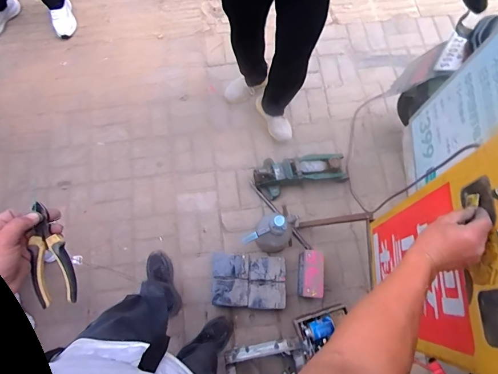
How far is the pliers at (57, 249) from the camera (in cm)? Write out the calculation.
Edge pixels: (32, 208), (50, 303)
True size across the line of sight ≈ 14.3 cm
Size in the image = √((50 − 32)² + (303 − 208)²) = 97 px
Focal length ≈ 320 px
Distance = focal length × true size / size in the image = 320 × 14.3 / 97 = 47.2 cm
